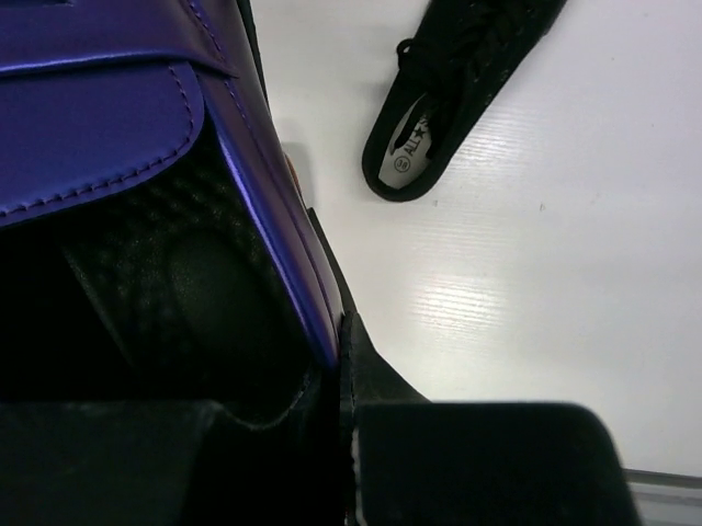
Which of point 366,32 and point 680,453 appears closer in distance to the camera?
point 366,32

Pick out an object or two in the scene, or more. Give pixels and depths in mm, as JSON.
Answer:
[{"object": "shelf", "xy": [538, 285], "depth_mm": 387}]

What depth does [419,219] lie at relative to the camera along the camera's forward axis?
38.1 centimetres

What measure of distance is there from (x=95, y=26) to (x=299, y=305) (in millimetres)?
67

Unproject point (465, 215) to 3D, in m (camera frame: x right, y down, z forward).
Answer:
(0.098, -0.044, 0.378)

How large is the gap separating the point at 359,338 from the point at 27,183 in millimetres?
77

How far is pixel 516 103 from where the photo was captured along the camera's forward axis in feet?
1.170

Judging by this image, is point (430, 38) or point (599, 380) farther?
point (599, 380)

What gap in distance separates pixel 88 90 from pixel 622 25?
0.402 meters

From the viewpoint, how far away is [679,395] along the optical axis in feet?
1.311

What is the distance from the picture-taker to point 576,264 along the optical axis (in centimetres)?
38.1

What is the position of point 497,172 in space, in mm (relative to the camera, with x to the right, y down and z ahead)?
(123, -80, 369)

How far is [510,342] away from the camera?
39.9 cm

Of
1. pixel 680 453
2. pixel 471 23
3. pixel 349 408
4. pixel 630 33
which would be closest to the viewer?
pixel 349 408

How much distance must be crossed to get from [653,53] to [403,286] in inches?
10.88

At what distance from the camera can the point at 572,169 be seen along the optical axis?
365 millimetres

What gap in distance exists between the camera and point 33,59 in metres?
0.076

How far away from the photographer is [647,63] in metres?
0.345
